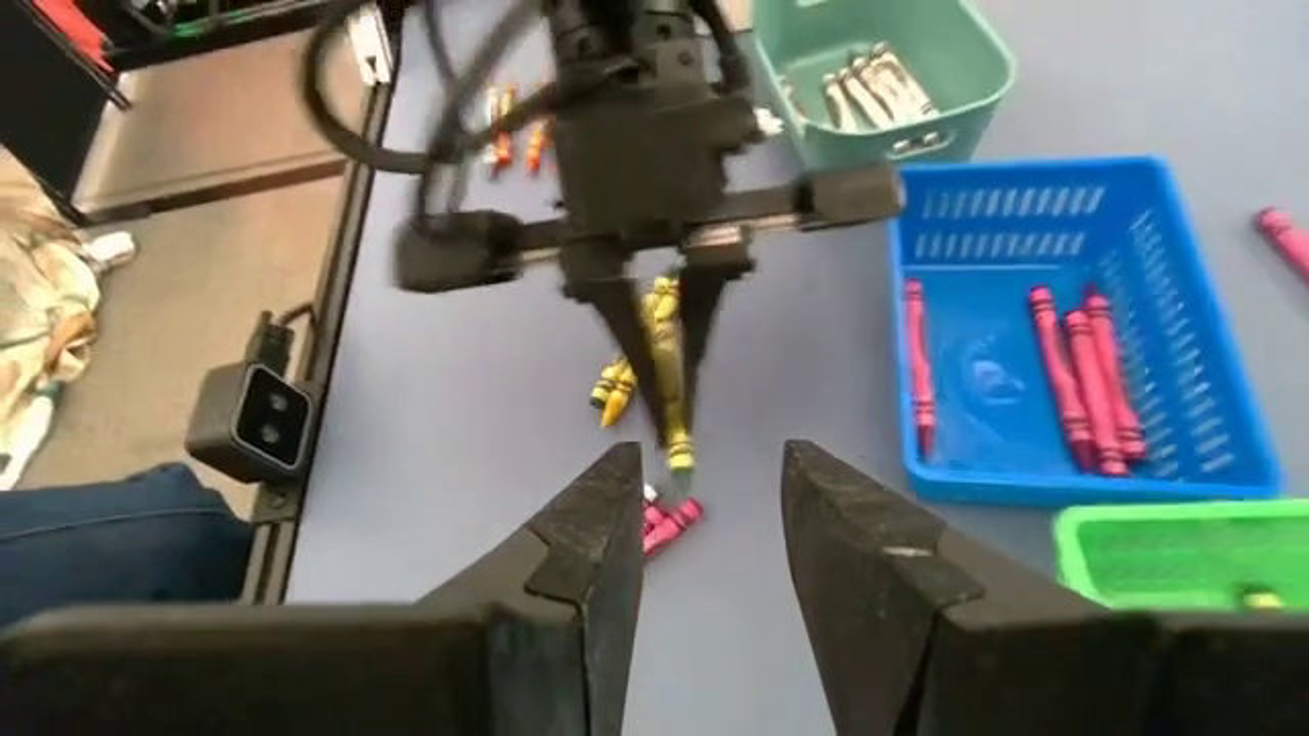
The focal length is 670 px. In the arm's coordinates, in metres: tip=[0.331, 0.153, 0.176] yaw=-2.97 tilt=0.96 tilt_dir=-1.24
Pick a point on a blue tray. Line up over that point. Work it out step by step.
Blue tray: at (1070, 223)
Going straight down, the gripper lands at: (779, 661)
Gap right in the image ≈ 0.151 m
Gap up in the image ≈ 0.176 m
Image right, in the arm's axes = (cos(yaw), sin(yaw)) = (cos(-2.97), sin(-2.97)) = (-0.985, -0.171)
Image up, in the arm's axes = (-sin(yaw), cos(yaw)) = (0.171, -0.985)
Move = gap right * image right + gap up * image up = 0.151 * (-0.985, -0.171) + 0.176 * (0.171, -0.985) = (-0.119, -0.199) m
New position = tip + move = (0.331, 0.153) + (-0.119, -0.199) = (0.212, -0.046) m
Distance to move = sqrt((-0.119)^2 + (-0.199)^2) = 0.232 m
Lined up before moving (within 0.02 m)? 0.232 >= 0.02, so no
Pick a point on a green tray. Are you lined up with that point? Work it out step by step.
Green tray: at (1179, 555)
Going straight down, the gripper lands at: (779, 661)
Gap right in the image ≈ 0.139 m
Gap up in the image ≈ 0.026 m
Image right, in the arm's axes = (cos(yaw), sin(yaw)) = (cos(-2.97), sin(-2.97)) = (-0.985, -0.171)
Image up, in the arm's axes = (-sin(yaw), cos(yaw)) = (0.171, -0.985)
Move = gap right * image right + gap up * image up = 0.139 * (-0.985, -0.171) + 0.026 * (0.171, -0.985) = (-0.132, -0.049) m
New position = tip + move = (0.331, 0.153) + (-0.132, -0.049) = (0.199, 0.104) m
Distance to move = sqrt((-0.132)^2 + (-0.049)^2) = 0.141 m
Lined up (within 0.02 m)? 0.141 >= 0.02, so no
